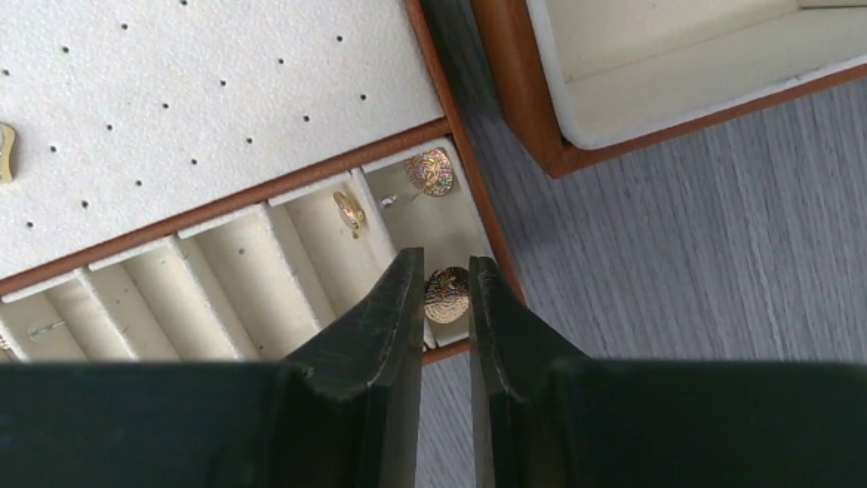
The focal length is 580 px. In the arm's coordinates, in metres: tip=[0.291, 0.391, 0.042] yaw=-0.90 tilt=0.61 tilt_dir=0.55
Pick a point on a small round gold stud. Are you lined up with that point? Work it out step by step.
Small round gold stud: pixel (445, 313)
Where the gripper would land if lowered vertically: (440, 243)
Error right in the image ≈ 0.000 m
Error up in the image ≈ -0.014 m
Image right, in the arm's axes = (cos(yaw), sin(yaw)) = (cos(-0.90), sin(-0.90)) = (0.622, -0.783)
Image up, in the arm's axes = (-sin(yaw), cos(yaw)) = (0.783, 0.622)
Move = error right * image right + error up * image up = 0.000 * (0.622, -0.783) + (-0.014) * (0.783, 0.622) = (-0.011, -0.009) m
New position = tip + move = (0.291, 0.391) + (-0.011, -0.009) = (0.280, 0.382) m
Length of the move = sqrt((-0.011)^2 + (-0.009)^2) = 0.014 m
Lined up (within 0.02 m)? 0.014 < 0.02, so yes
